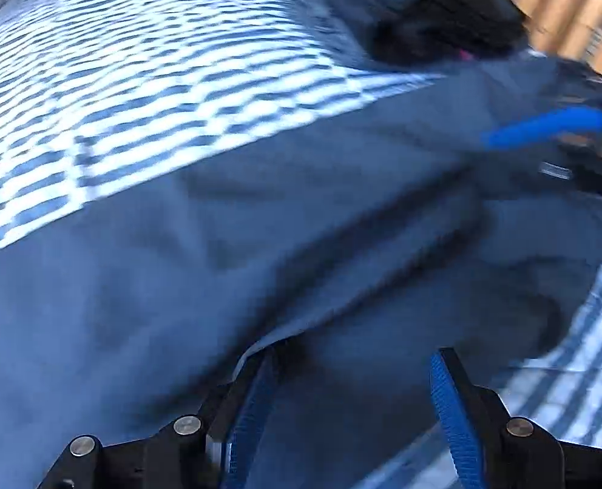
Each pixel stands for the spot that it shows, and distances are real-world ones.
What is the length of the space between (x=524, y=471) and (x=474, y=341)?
0.094m

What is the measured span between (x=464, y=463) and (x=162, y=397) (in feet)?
0.331

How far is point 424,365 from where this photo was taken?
13.6 centimetres

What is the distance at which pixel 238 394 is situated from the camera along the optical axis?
9.0cm

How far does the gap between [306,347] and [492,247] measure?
10.4 cm

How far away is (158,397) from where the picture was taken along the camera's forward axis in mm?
118

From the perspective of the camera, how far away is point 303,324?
0.139m

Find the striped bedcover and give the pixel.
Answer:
(49, 71)

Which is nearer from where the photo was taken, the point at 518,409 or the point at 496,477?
the point at 496,477

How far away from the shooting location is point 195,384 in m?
0.124

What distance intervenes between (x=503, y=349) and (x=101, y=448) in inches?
6.12

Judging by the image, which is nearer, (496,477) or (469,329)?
(496,477)

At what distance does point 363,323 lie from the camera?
14.5 cm

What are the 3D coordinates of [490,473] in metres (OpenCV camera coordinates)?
(0.037, 0.047, 0.057)

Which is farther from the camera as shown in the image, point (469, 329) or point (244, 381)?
point (469, 329)

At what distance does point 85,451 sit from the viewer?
6.6 centimetres

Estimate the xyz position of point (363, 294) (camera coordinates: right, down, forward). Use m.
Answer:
(0.025, 0.020, 0.147)

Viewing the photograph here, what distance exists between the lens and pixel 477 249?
0.167 m
